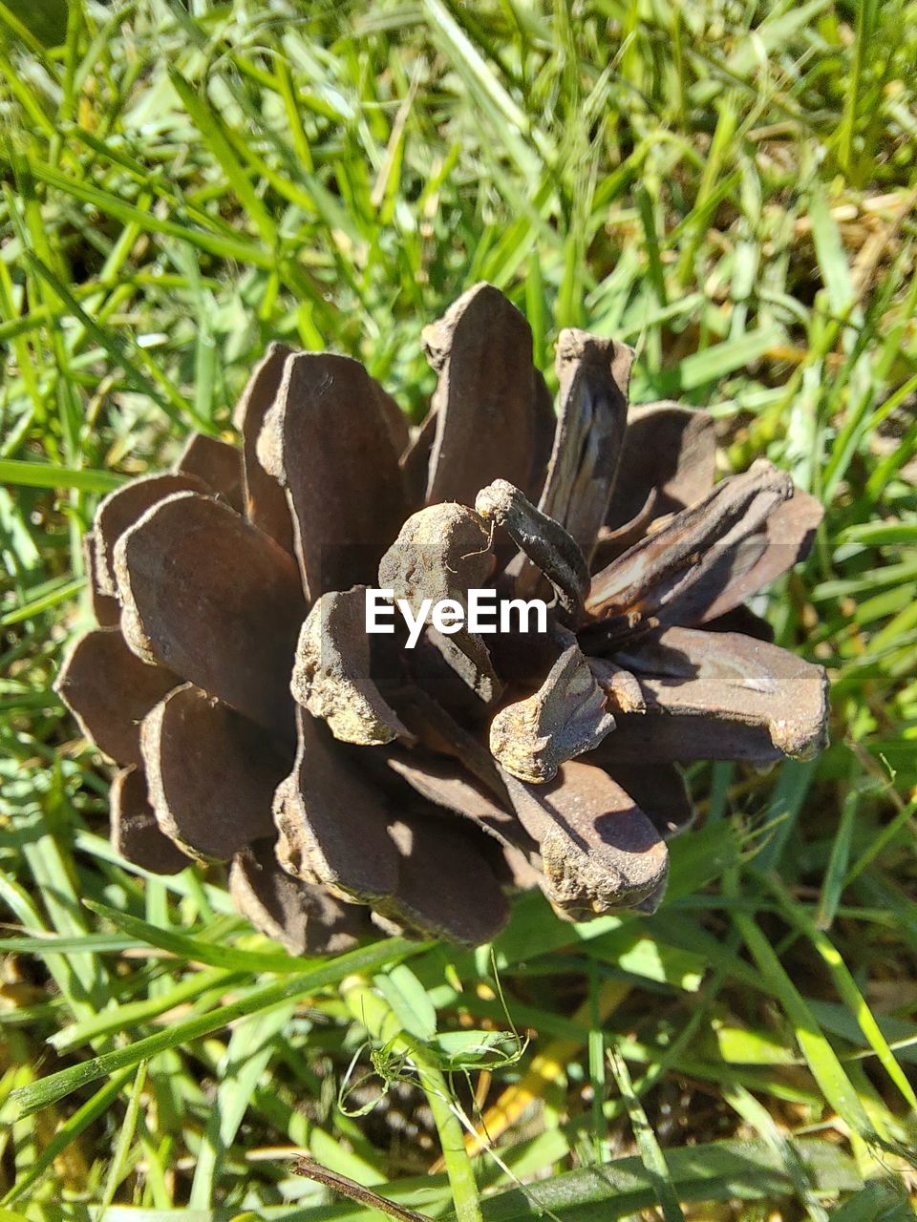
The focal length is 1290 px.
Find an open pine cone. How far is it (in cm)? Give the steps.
Pixel: (461, 706)
Edges: (82, 719), (803, 548)
Apparent size = sqrt((803 - 82)^2 + (719 - 548)^2) = 741 px
Physical size: about 7.2 cm
Depth = focal length * physical size / apparent size = 1290 * 7.2 / 741 = 12.5 cm
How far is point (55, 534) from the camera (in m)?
0.17
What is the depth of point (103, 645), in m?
0.13
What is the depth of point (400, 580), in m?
0.11
